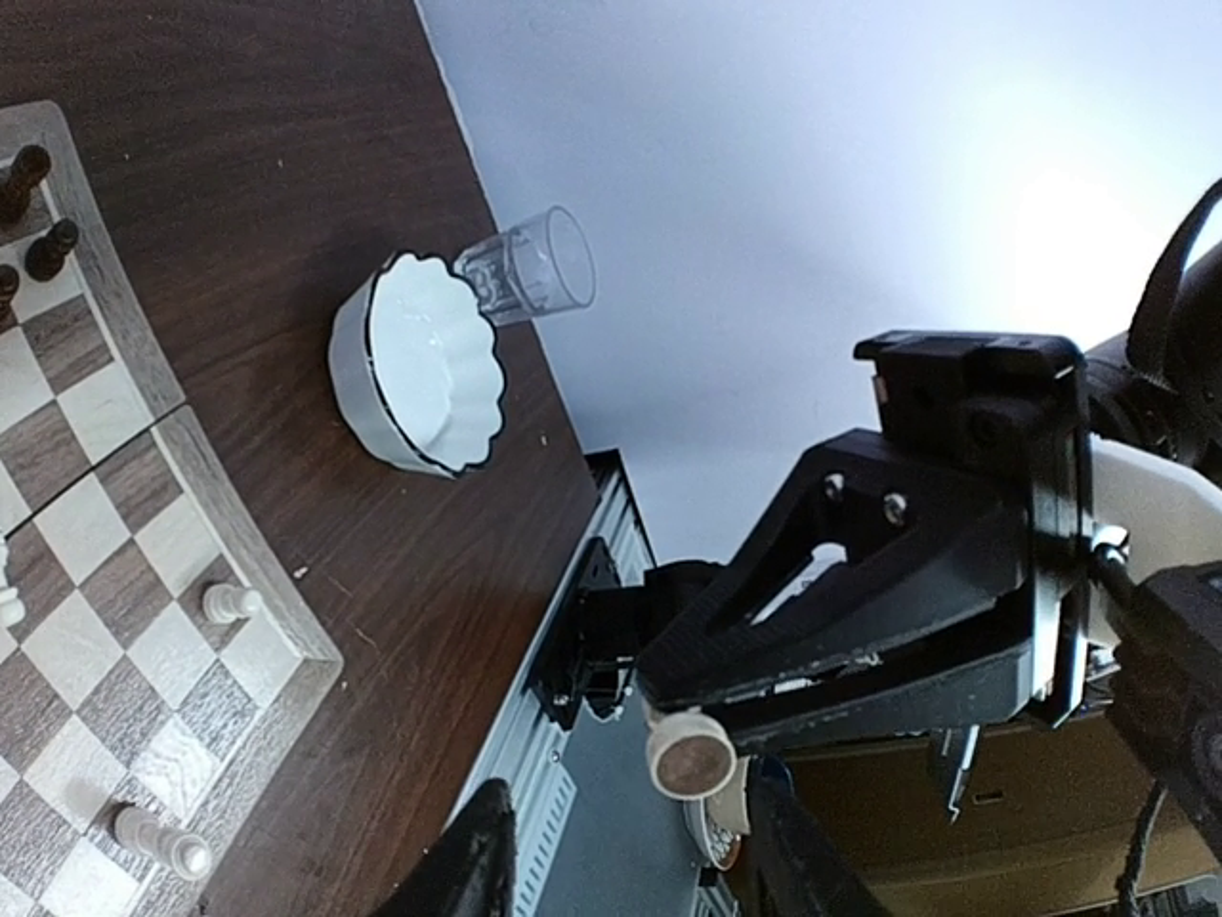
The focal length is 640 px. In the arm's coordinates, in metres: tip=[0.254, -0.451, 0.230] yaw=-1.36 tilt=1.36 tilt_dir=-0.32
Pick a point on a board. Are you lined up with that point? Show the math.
Board: at (146, 705)
Where the gripper would land if lowered vertically: (110, 751)
Offset right in the picture ≈ 0.010 m
Offset up in the picture ≈ 0.020 m
Picture right, in the arm's axes = (cos(yaw), sin(yaw)) = (cos(-1.36), sin(-1.36)) = (0.209, -0.978)
Picture up, in the arm's axes = (-sin(yaw), cos(yaw)) = (0.978, 0.209)
Move = offset right × picture right + offset up × picture up = 0.010 × (0.209, -0.978) + 0.020 × (0.978, 0.209) = (0.022, -0.006) m
Goal = tip + move = (0.254, -0.451) + (0.022, -0.006) = (0.276, -0.457) m
Length of the move = √(0.022² + (-0.006)²) = 0.023 m
Lined up (within 0.02 m)? 0.023 ≥ 0.02, so no
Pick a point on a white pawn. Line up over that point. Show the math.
White pawn: at (226, 602)
Where the gripper would land if lowered vertically: (110, 751)
Offset right in the picture ≈ 0.027 m
Offset up in the picture ≈ 0.068 m
Picture right, in the arm's axes = (cos(yaw), sin(yaw)) = (cos(-1.36), sin(-1.36)) = (0.209, -0.978)
Picture up, in the arm's axes = (-sin(yaw), cos(yaw)) = (0.978, 0.209)
Move = offset right × picture right + offset up × picture up = 0.027 × (0.209, -0.978) + 0.068 × (0.978, 0.209) = (0.072, -0.012) m
Goal = tip + move = (0.254, -0.451) + (0.072, -0.012) = (0.326, -0.463) m
Length of the move = √(0.072² + (-0.012)²) = 0.073 m
Lined up to begin with (within 0.02 m)? 0.073 ≥ 0.02, so no
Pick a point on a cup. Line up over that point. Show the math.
Cup: at (531, 272)
Where the gripper would land if lowered vertically: (110, 751)
Offset right in the picture ≈ 0.141 m
Offset up in the picture ≈ 0.364 m
Picture right, in the arm's axes = (cos(yaw), sin(yaw)) = (cos(-1.36), sin(-1.36)) = (0.209, -0.978)
Picture up, in the arm's axes = (-sin(yaw), cos(yaw)) = (0.978, 0.209)
Move = offset right × picture right + offset up × picture up = 0.141 × (0.209, -0.978) + 0.364 × (0.978, 0.209) = (0.385, -0.062) m
Goal = tip + move = (0.254, -0.451) + (0.385, -0.062) = (0.639, -0.513) m
Length of the move = √(0.385² + (-0.062)²) = 0.390 m
Lined up to begin with (within 0.02 m)? 0.390 ≥ 0.02, so no
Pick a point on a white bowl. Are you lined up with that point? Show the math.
White bowl: at (417, 377)
Where the gripper would land if lowered vertically: (110, 751)
Offset right in the picture ≈ 0.122 m
Offset up in the picture ≈ 0.267 m
Picture right, in the arm's axes = (cos(yaw), sin(yaw)) = (cos(-1.36), sin(-1.36)) = (0.209, -0.978)
Picture up, in the arm's axes = (-sin(yaw), cos(yaw)) = (0.978, 0.209)
Move = offset right × picture right + offset up × picture up = 0.122 × (0.209, -0.978) + 0.267 × (0.978, 0.209) = (0.287, -0.064) m
Goal = tip + move = (0.254, -0.451) + (0.287, -0.064) = (0.541, -0.515) m
Length of the move = √(0.287² + (-0.064)²) = 0.294 m
Lined up (within 0.02 m)? 0.294 ≥ 0.02, so no
